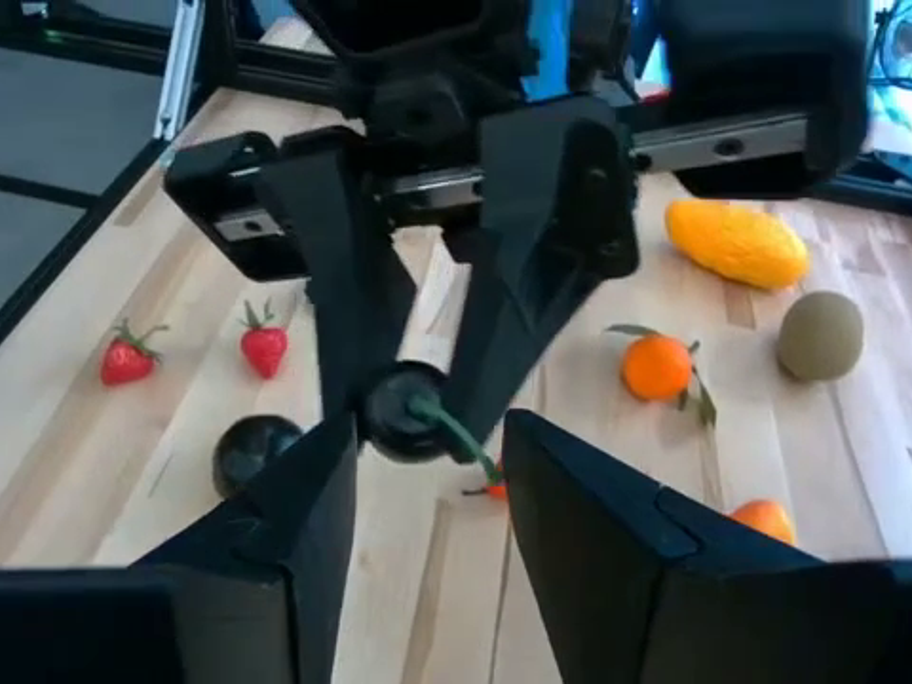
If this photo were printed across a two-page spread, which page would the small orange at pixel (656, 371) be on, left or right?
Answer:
right
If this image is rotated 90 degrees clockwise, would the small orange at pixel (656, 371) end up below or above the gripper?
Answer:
below
